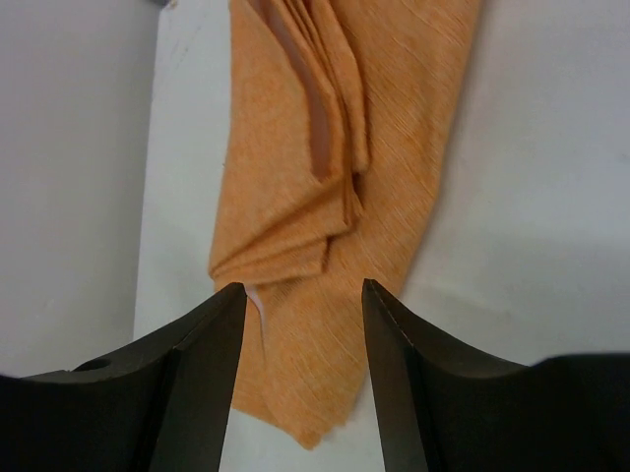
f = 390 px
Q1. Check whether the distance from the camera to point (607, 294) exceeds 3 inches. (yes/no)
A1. Yes

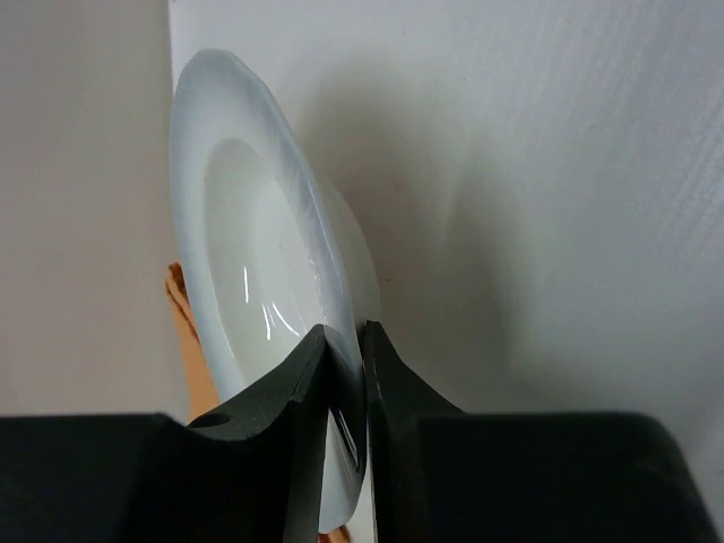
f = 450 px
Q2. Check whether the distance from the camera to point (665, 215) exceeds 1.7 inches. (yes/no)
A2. Yes

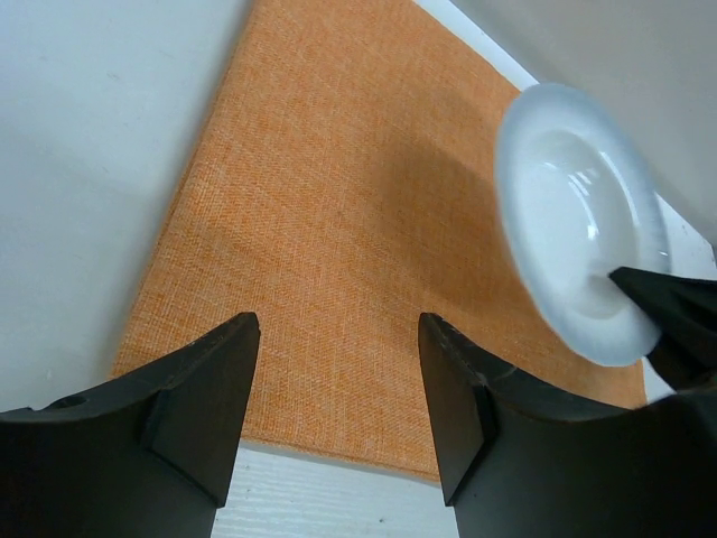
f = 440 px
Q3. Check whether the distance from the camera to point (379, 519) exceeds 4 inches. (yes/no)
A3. Yes

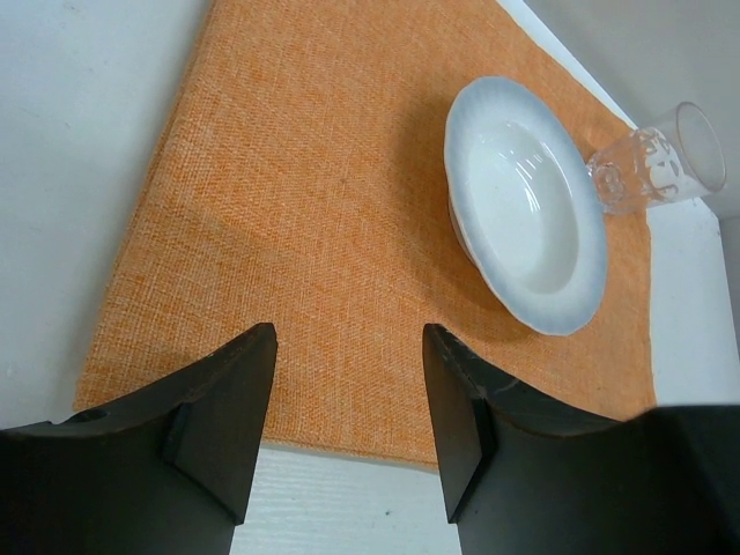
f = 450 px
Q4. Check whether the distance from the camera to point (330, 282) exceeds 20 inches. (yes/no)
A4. No

